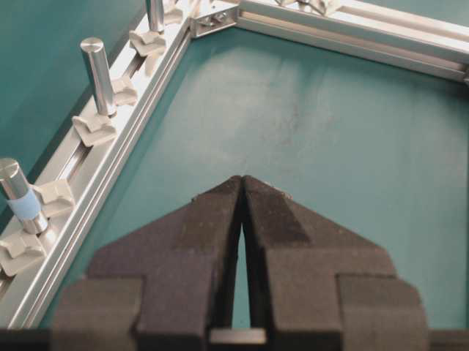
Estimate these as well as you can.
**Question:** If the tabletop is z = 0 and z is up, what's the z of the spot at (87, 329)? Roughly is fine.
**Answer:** 18 cm

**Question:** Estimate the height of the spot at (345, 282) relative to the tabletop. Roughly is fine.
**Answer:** 18 cm

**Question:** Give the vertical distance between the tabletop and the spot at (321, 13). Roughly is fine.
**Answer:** 3 cm

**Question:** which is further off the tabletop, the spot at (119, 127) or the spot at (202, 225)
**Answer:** the spot at (202, 225)

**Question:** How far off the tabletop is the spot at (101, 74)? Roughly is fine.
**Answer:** 6 cm

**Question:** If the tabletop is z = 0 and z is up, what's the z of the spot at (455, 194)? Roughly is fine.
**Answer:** 0 cm

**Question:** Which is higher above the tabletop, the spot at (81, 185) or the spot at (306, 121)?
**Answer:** the spot at (81, 185)

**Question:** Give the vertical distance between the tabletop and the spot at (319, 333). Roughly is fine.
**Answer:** 19 cm

